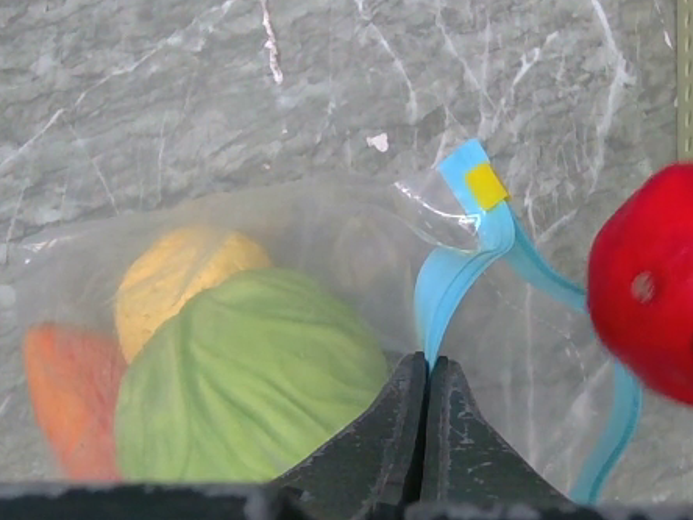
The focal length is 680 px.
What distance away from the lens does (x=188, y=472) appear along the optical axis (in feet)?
0.72

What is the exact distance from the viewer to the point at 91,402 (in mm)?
333

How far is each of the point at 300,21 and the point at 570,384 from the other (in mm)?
254

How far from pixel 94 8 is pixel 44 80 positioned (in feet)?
0.16

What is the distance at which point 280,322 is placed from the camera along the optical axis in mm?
232

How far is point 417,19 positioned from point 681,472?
0.957ft

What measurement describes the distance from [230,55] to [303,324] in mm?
220

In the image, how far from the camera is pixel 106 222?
0.39 meters

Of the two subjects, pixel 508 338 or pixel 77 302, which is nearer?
pixel 508 338

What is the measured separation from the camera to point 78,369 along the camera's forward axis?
334 millimetres

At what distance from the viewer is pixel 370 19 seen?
39.6 centimetres

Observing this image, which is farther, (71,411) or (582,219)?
(582,219)

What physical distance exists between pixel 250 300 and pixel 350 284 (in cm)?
13.0

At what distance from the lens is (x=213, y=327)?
0.770 feet

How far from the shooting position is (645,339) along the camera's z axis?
172 mm

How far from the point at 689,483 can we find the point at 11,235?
1.253ft

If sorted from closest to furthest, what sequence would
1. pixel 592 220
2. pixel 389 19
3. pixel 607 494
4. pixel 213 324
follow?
pixel 213 324
pixel 607 494
pixel 592 220
pixel 389 19

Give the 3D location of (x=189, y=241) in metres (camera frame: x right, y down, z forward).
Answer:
(-0.069, -0.008, 0.323)

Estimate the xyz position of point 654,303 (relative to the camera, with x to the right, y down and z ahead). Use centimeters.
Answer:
(8.2, 1.1, 16.9)

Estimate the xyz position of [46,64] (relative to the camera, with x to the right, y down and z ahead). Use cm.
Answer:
(-16.2, -10.7, 40.9)

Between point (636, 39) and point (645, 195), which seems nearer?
point (645, 195)

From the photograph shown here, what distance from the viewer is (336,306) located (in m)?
0.25

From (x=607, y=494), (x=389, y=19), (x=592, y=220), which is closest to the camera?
(x=607, y=494)
